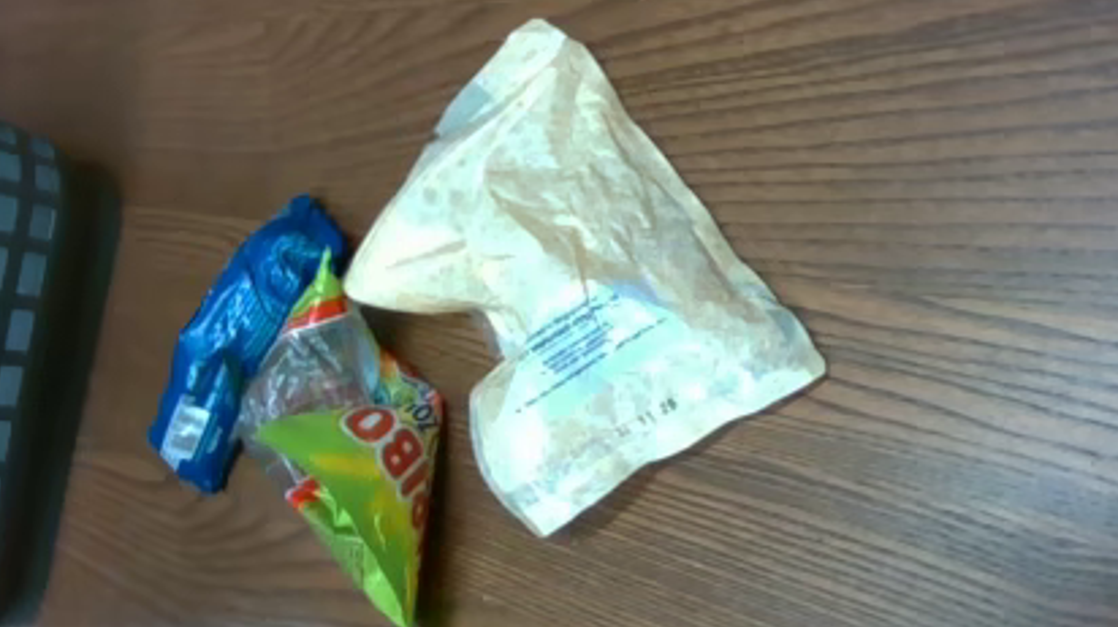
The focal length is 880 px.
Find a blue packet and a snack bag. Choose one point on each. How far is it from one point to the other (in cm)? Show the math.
Blue packet: pixel (226, 340), depth ≈ 45.3 cm
Snack bag: pixel (340, 411), depth ≈ 38.8 cm
Difference in the image plane ≈ 8.9 cm
Depth difference = 45.3 − 38.8 = 6.5 cm
Straight-line distance = √(difference in the image plane² + depth difference²) = √(8.9² + 6.5²) = 11.0 cm
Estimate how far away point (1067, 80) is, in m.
0.295
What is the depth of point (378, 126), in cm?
47.2
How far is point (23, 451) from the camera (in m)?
0.571
